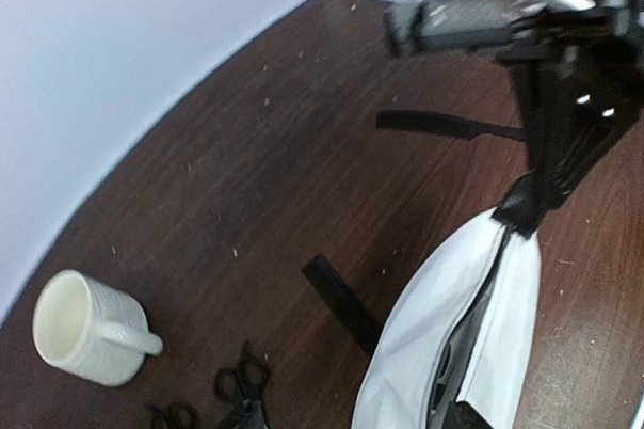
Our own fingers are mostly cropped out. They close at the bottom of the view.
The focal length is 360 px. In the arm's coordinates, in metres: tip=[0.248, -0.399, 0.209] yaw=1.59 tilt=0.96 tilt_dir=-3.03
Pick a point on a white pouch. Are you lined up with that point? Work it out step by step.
White pouch: at (391, 404)
Spot straight below the gripper: (377, 423)
Offset right in the picture: about 0.007 m
Offset up in the picture: about 0.010 m
Picture right, in the arm's axes = (cos(yaw), sin(yaw)) = (cos(1.59), sin(1.59)) = (-0.019, 1.000)
Picture up, in the arm's axes = (-sin(yaw), cos(yaw)) = (-1.000, -0.019)
Move = offset right * picture right + offset up * picture up = 0.007 * (-0.019, 1.000) + 0.010 * (-1.000, -0.019) = (-0.010, 0.007) m
New position = tip + move = (0.248, -0.399) + (-0.010, 0.007) = (0.238, -0.392) m
Length of the move = sqrt((-0.010)^2 + 0.007^2) = 0.012 m
Lined up (within 0.02 m)? 0.012 < 0.02, so yes
